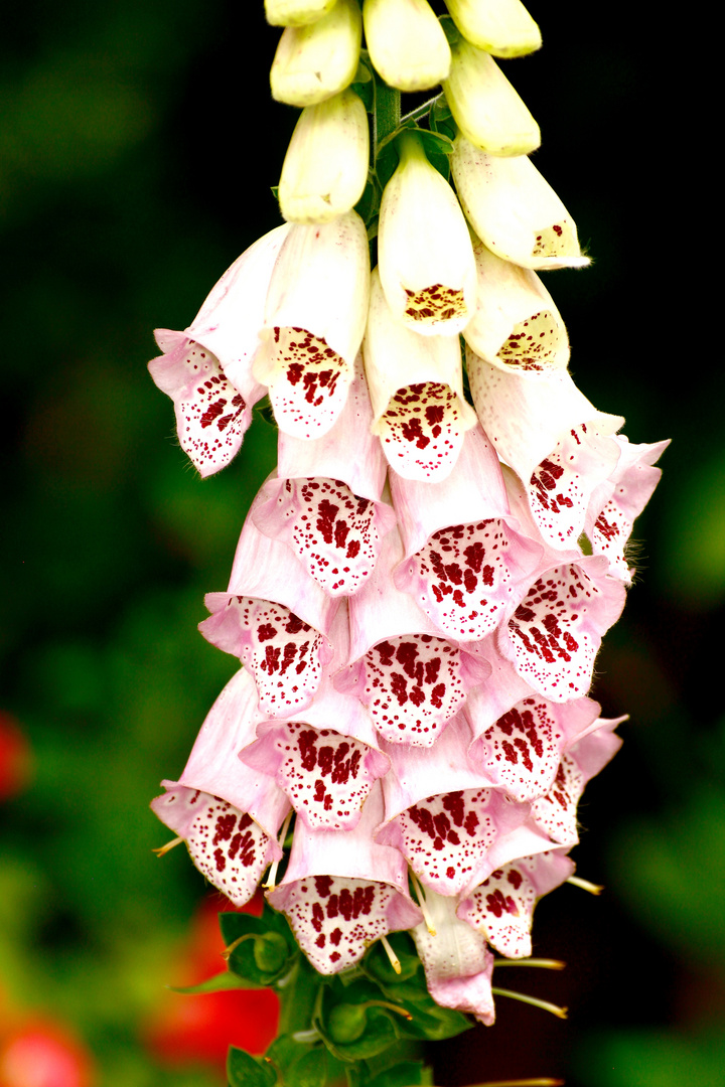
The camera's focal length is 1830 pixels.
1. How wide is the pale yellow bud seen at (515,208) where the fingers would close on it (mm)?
16
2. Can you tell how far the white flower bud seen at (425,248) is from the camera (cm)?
32.4
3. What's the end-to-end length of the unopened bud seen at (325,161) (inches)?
1.0
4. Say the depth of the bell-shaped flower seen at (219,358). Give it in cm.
34.8
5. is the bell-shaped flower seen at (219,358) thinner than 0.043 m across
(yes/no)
yes
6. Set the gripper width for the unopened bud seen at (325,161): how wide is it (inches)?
0.6
